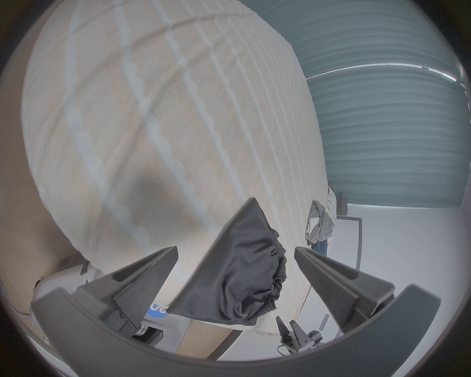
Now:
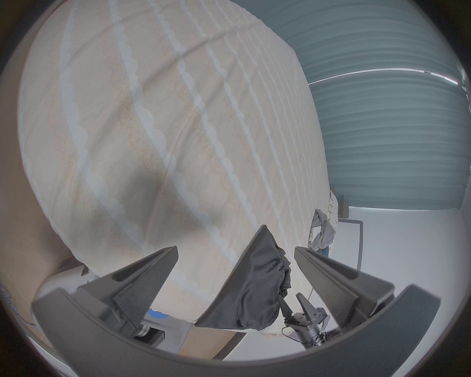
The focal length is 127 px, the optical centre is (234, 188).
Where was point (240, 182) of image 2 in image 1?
[222, 142]
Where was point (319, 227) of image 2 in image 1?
[316, 218]
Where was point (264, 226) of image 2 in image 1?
[253, 198]
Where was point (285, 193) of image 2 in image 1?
[278, 170]
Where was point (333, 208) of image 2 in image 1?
[332, 203]
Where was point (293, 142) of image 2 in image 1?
[286, 123]
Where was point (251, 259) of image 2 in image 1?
[235, 232]
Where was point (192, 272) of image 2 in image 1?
[157, 234]
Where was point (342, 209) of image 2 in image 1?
[341, 206]
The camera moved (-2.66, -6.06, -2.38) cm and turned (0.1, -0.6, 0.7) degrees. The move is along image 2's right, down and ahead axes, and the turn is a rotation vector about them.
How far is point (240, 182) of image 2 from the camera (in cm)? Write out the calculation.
Same point in image 1: (222, 142)
Lens distortion: small
Without the rotation = (222, 142) rotated by (-0.1, 0.6, -0.7) degrees = (223, 142)
Parallax in y = 142 - 182 = -40 px
Pixels from centre = 142 - 188 = -46 px
Depth = (focal length × move down - pixels from centre × move ahead) / parallax = (127 × (-6.06) - (-46) × (-2.38)) / (-40) = (-769.62 - 109.48) / (-40) = -879.1 / (-40) = 22.0 cm
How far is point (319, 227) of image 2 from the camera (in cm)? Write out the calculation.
Same point in image 1: (316, 218)
Lens distortion: too large to triangulate
Depth by eye ≈ 59.1 cm
